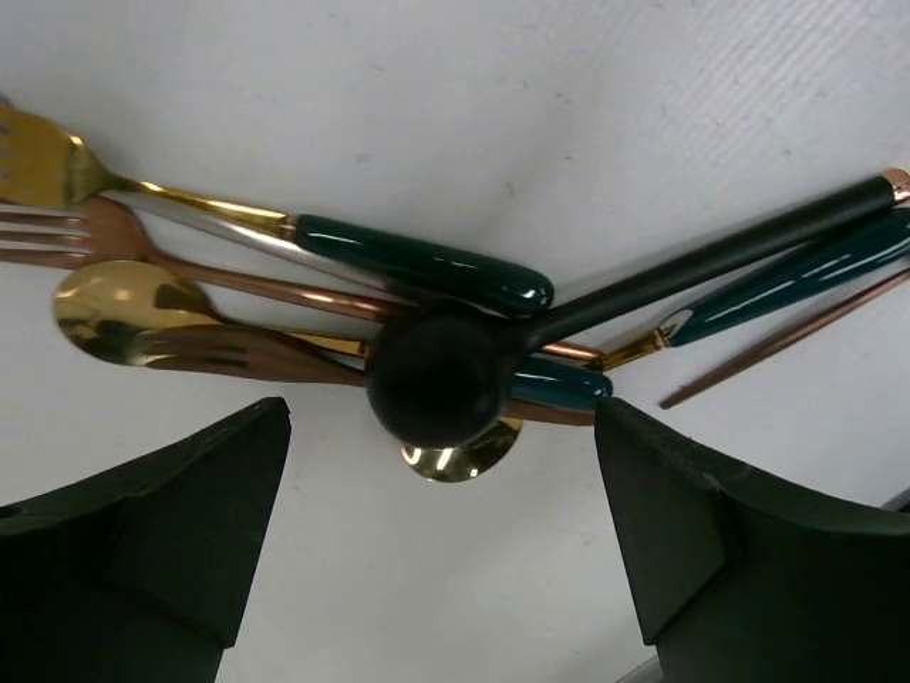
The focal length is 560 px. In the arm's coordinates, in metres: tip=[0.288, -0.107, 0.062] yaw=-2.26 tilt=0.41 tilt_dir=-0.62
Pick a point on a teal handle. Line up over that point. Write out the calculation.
Teal handle: at (506, 288)
Spot straight below the gripper: (439, 385)
Offset right in the image ≈ 0.020 m
Offset up in the image ≈ 0.020 m
Image right, in the arm's axes = (cos(yaw), sin(yaw)) = (cos(-2.26), sin(-2.26)) = (-0.636, -0.772)
Image up, in the arm's axes = (-sin(yaw), cos(yaw)) = (0.772, -0.636)
Move = offset right × image right + offset up × image up = 0.020 × (-0.636, -0.772) + 0.020 × (0.772, -0.636) = (0.003, -0.028) m
New position = tip + move = (0.288, -0.107) + (0.003, -0.028) = (0.291, -0.135) m
Distance to move = √(0.003² + (-0.028)²) = 0.028 m
Lined up before moving (within 0.02 m)? 0.028 ≥ 0.02, so no
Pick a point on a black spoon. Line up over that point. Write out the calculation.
Black spoon: at (441, 366)
Spot straight below the gripper: (439, 385)
Offset right in the image ≈ 0.000 m
Offset up in the image ≈ 0.004 m
Image right, in the arm's axes = (cos(yaw), sin(yaw)) = (cos(-2.26), sin(-2.26)) = (-0.636, -0.772)
Image up, in the arm's axes = (-sin(yaw), cos(yaw)) = (0.772, -0.636)
Move = offset right × image right + offset up × image up = 0.000 × (-0.636, -0.772) + 0.004 × (0.772, -0.636) = (0.003, -0.003) m
New position = tip + move = (0.288, -0.107) + (0.003, -0.003) = (0.291, -0.110) m
Distance to move = √(0.003² + (-0.003)²) = 0.004 m
Lined up before moving (within 0.02 m)? 0.004 < 0.02, so yes
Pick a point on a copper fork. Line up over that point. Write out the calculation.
Copper fork: at (105, 231)
Spot straight below the gripper: (439, 385)
Offset right in the image ≈ -0.106 m
Offset up in the image ≈ 0.037 m
Image right, in the arm's axes = (cos(yaw), sin(yaw)) = (cos(-2.26), sin(-2.26)) = (-0.636, -0.772)
Image up, in the arm's axes = (-sin(yaw), cos(yaw)) = (0.772, -0.636)
Move = offset right × image right + offset up × image up = -0.106 × (-0.636, -0.772) + 0.037 × (0.772, -0.636) = (0.096, 0.058) m
New position = tip + move = (0.288, -0.107) + (0.096, 0.058) = (0.384, -0.049) m
Distance to move = √(0.096² + 0.058²) = 0.112 m
Lined up before moving (within 0.02 m)? 0.112 ≥ 0.02, so no
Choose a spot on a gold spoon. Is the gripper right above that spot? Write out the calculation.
Gold spoon: at (111, 302)
Spot straight below the gripper: (439, 385)
Offset right in the image ≈ -0.103 m
Offset up in the image ≈ 0.017 m
Image right, in the arm's axes = (cos(yaw), sin(yaw)) = (cos(-2.26), sin(-2.26)) = (-0.636, -0.772)
Image up, in the arm's axes = (-sin(yaw), cos(yaw)) = (0.772, -0.636)
Move = offset right × image right + offset up × image up = -0.103 × (-0.636, -0.772) + 0.017 × (0.772, -0.636) = (0.079, 0.069) m
New position = tip + move = (0.288, -0.107) + (0.079, 0.069) = (0.367, -0.038) m
Distance to move = √(0.079² + 0.069²) = 0.105 m
Lined up (within 0.02 m)? 0.105 ≥ 0.02, so no
